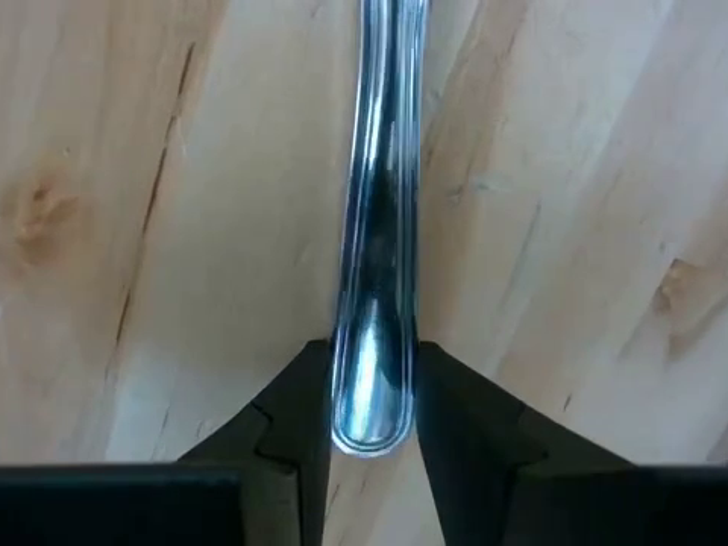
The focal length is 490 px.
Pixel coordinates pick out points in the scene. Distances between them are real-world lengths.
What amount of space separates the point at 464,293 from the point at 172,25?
2.85 inches

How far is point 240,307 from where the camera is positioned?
89 millimetres

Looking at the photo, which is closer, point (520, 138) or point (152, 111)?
point (152, 111)

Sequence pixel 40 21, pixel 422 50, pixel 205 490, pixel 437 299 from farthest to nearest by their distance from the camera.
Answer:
pixel 437 299, pixel 422 50, pixel 40 21, pixel 205 490

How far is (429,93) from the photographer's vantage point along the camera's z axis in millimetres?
86

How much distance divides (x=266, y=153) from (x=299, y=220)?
13 millimetres

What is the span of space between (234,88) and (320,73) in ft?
0.046

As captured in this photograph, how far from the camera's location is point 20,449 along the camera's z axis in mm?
86

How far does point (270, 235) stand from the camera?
3.39 inches

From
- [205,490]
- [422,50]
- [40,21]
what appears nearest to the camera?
[205,490]

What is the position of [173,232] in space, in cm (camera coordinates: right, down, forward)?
(-3.2, -0.7, 8.0)

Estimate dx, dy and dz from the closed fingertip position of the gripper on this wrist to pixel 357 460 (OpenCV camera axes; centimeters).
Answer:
(-0.3, 2.3, 0.2)

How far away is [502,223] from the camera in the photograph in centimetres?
10.1

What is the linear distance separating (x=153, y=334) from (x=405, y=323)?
4.9 centimetres

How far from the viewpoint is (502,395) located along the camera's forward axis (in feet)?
0.263

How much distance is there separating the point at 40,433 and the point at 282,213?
61 millimetres

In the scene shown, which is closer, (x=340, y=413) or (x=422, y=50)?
(x=422, y=50)

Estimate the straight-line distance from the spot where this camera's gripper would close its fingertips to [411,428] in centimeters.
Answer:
1.7

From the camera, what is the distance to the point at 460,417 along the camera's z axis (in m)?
0.076

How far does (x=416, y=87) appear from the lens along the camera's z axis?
3.34 inches

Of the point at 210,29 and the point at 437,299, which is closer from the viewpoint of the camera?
the point at 210,29

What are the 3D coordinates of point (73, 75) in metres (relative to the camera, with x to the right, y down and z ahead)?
(-0.041, -0.028, 0.066)

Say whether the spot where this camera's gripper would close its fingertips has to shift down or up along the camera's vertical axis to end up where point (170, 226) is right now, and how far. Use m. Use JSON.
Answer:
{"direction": "up", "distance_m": 0.028}

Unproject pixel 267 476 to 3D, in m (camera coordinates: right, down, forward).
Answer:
(-0.009, 0.019, 0.044)

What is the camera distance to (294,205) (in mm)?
86

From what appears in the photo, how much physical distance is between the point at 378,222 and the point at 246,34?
39 mm

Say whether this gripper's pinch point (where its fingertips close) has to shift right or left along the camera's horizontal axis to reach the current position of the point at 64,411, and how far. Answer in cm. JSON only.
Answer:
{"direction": "left", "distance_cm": 5.7}
